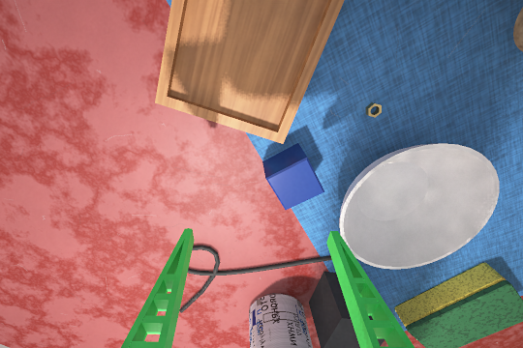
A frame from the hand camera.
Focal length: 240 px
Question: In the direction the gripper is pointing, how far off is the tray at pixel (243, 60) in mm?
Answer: 100

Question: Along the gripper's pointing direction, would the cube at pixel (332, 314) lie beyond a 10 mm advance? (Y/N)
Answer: Y

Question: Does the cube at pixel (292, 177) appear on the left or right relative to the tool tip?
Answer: right

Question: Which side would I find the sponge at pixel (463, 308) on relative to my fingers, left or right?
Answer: right

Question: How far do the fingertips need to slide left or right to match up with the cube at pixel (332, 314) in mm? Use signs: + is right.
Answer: 78

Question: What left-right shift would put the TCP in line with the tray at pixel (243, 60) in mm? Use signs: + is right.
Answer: -11

